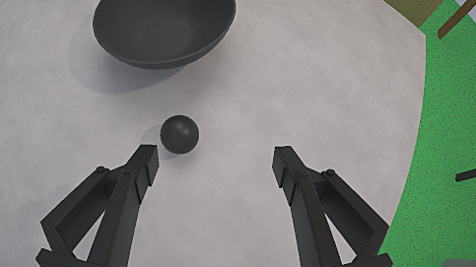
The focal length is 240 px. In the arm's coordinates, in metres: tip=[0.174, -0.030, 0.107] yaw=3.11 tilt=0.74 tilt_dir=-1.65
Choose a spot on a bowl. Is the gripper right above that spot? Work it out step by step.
Bowl: at (164, 17)
Where the gripper would land, going straight down: (210, 177)
Error right in the image ≈ -0.076 m
Error up in the image ≈ 0.231 m
Image right, in the arm's axes = (cos(yaw), sin(yaw)) = (cos(3.11), sin(3.11)) = (-1.000, 0.032)
Image up, in the arm's axes = (-sin(yaw), cos(yaw)) = (-0.032, -1.000)
Move = error right × image right + error up × image up = -0.076 × (-1.000, 0.032) + 0.231 × (-0.032, -1.000) = (0.069, -0.233) m
Goal = tip + move = (0.174, -0.030) + (0.069, -0.233) = (0.243, -0.263) m
Distance to move = √(0.069² + (-0.233)²) = 0.243 m
Lined up (within 0.02 m)? 0.243 ≥ 0.02, so no
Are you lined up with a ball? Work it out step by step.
Ball: at (179, 134)
Where the gripper would land, going straight down: (210, 177)
Error right in the image ≈ -0.032 m
Error up in the image ≈ 0.037 m
Image right, in the arm's axes = (cos(yaw), sin(yaw)) = (cos(3.11), sin(3.11)) = (-1.000, 0.032)
Image up, in the arm's axes = (-sin(yaw), cos(yaw)) = (-0.032, -1.000)
Move = error right × image right + error up × image up = -0.032 × (-1.000, 0.032) + 0.037 × (-0.032, -1.000) = (0.031, -0.038) m
Goal = tip + move = (0.174, -0.030) + (0.031, -0.038) = (0.205, -0.068) m
Distance to move = √(0.031² + (-0.038)²) = 0.049 m
Lined up (within 0.02 m)? 0.049 ≥ 0.02, so no
